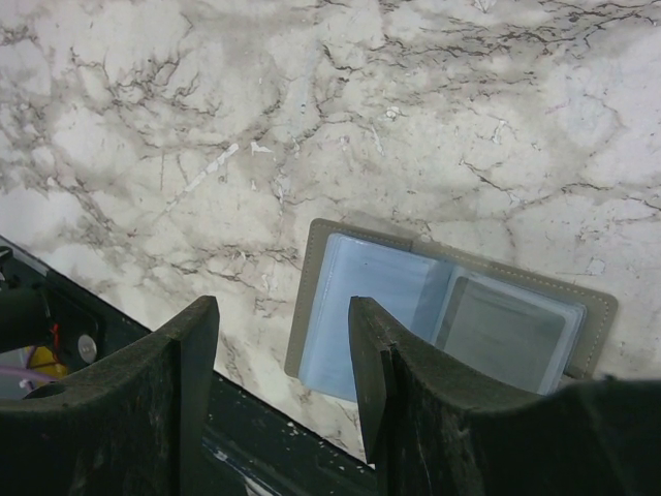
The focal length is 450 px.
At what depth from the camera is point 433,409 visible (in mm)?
62

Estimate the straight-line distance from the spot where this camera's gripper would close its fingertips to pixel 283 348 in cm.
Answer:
17.3

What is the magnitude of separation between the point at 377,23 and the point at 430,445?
0.813ft

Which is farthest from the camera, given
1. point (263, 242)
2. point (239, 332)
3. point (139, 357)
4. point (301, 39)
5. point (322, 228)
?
point (239, 332)

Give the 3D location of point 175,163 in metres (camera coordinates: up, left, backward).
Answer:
(0.067, 0.123, -0.347)

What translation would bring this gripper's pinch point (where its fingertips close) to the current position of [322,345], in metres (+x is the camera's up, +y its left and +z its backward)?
(-0.037, -0.011, -0.109)

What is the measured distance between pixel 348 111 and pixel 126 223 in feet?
0.758

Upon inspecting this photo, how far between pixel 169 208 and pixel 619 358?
1.020ft

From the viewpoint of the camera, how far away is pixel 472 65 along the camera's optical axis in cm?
23.3

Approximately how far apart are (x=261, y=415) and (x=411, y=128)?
0.746 ft

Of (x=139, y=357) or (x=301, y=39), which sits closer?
(x=139, y=357)

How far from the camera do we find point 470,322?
9.10 inches

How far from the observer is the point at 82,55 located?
15.49 inches

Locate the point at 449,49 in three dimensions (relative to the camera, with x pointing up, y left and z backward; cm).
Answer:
(10.4, -6.2, -23.8)

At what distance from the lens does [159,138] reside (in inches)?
13.90

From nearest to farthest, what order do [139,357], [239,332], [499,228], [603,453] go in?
[603,453], [139,357], [499,228], [239,332]

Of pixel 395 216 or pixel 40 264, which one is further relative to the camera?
pixel 40 264

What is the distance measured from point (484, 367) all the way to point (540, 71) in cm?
14.7

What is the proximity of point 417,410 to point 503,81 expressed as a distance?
20.4cm

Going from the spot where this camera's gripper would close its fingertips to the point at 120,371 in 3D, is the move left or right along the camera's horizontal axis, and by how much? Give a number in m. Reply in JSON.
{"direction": "left", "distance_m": 0.024}

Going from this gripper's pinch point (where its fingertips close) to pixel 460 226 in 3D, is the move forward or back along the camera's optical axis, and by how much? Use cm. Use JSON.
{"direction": "forward", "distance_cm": 9.6}

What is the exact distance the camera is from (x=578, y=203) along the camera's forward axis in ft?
0.710

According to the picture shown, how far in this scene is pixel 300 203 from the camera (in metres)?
0.293

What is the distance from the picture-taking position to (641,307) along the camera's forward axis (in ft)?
0.684

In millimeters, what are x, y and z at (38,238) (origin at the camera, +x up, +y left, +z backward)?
(11, 315, -462)

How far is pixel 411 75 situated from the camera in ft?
0.817

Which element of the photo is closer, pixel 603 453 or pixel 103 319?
pixel 603 453
